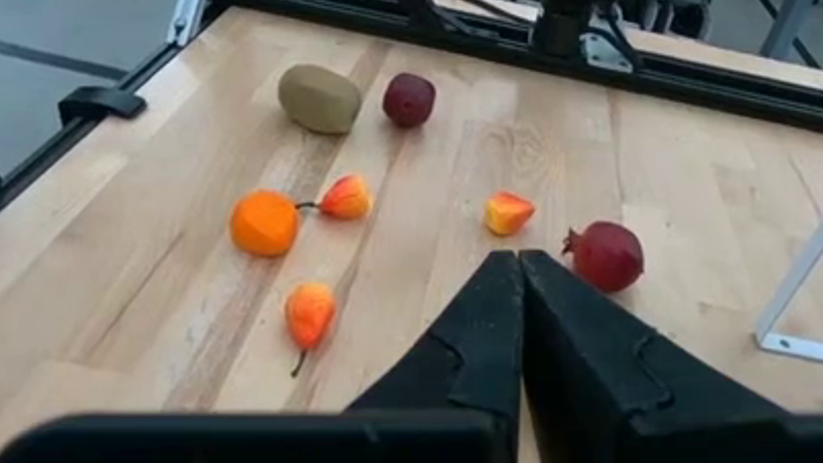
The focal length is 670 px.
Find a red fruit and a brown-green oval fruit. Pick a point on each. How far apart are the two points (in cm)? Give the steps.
Red fruit: pixel (607, 248), depth ≈ 44.1 cm
Brown-green oval fruit: pixel (316, 91), depth ≈ 53.7 cm
Gap across the image ≈ 24.2 cm
Depth gap = 53.7 - 44.1 = 9.6 cm
Distance = √(gap across the image² + depth gap²) = √(24.2² + 9.6²) = 26.0 cm
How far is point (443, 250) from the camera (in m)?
0.465
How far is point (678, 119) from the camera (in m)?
0.688
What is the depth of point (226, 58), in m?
0.633
